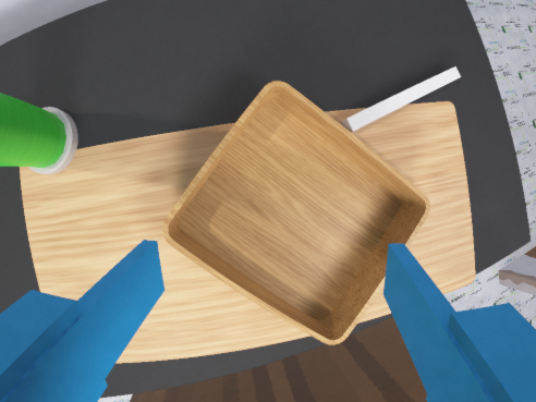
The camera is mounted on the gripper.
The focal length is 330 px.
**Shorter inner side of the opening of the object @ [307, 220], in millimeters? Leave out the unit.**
204

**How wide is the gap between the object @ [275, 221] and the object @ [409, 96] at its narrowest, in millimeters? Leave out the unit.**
22

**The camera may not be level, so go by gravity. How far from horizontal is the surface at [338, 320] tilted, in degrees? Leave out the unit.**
90

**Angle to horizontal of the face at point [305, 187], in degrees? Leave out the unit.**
0

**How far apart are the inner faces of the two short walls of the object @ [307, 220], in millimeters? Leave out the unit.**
236

